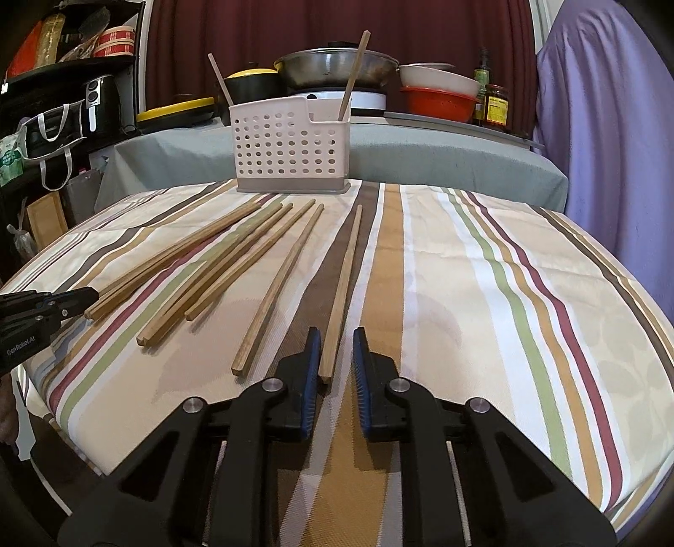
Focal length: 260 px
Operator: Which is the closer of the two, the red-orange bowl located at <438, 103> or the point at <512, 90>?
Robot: the red-orange bowl located at <438, 103>
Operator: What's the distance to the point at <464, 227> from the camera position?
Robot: 26.9cm
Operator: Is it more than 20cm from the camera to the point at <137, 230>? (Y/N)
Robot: Y
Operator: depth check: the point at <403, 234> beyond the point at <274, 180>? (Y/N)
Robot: N
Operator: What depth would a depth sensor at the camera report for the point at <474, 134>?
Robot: 47.8cm
